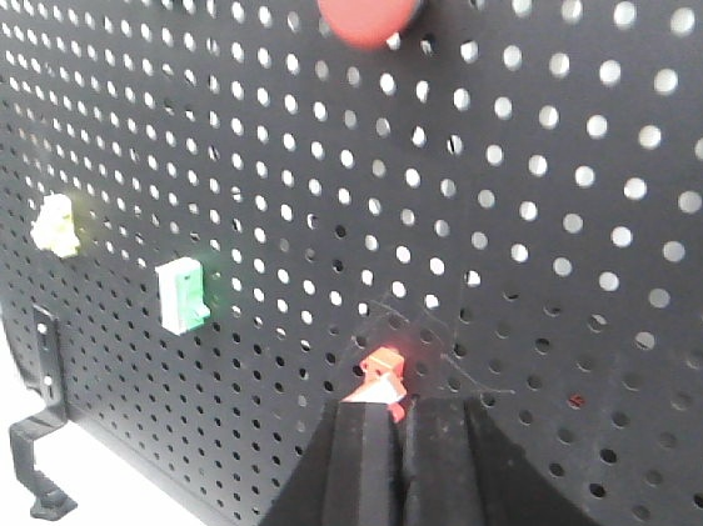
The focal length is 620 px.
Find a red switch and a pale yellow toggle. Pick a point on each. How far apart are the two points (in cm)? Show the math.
Red switch: at (382, 376), depth: about 25.5 cm
Pale yellow toggle: at (56, 225), depth: about 37.8 cm
Gap in the image plane: about 21.3 cm
Depth gap = 37.8 - 25.5 = 12.3 cm
Straight-line distance = sqrt(gap in the image plane^2 + depth gap^2) = sqrt(21.3^2 + 12.3^2) = 24.6 cm
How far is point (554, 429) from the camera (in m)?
0.230
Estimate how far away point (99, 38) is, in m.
0.324
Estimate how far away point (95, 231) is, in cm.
37.6
